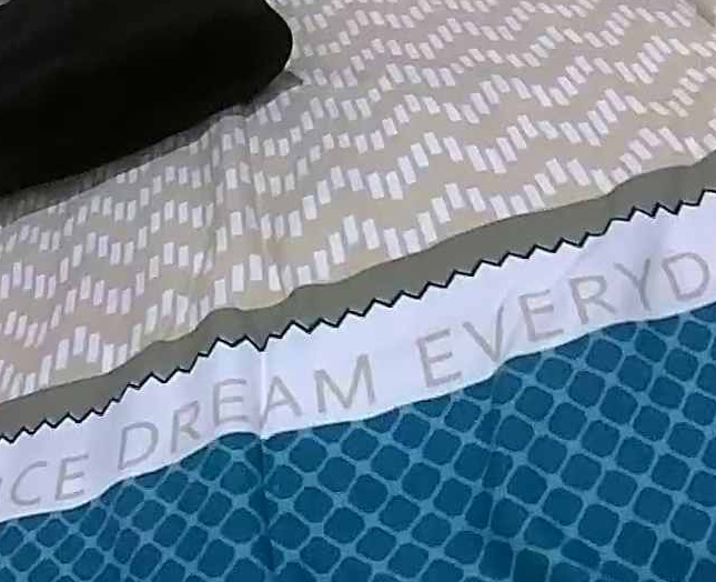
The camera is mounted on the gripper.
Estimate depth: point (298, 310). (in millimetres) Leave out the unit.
291
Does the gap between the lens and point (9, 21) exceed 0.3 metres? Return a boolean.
true
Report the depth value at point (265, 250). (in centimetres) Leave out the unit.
32.3
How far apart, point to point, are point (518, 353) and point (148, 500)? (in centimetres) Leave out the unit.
12.3
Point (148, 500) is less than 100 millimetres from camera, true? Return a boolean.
false
